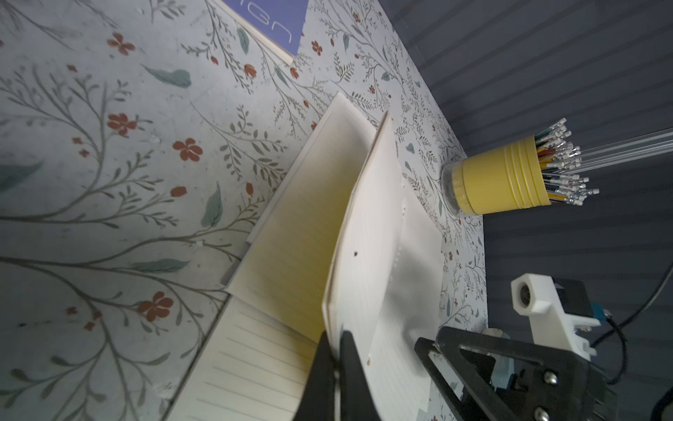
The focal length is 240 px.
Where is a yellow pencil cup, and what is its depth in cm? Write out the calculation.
Location: (496, 181)
Endpoints: (485, 152), (500, 211)
Size in pixels = √((500 - 485)² + (211 - 152)²) = 61 px
Real size ≈ 10.5 cm
Distance = focal length × real size / size in pixels = 240 × 10.5 / 61 = 41.3 cm
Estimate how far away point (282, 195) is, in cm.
21.1
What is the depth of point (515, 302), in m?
0.23
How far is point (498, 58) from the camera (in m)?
0.49
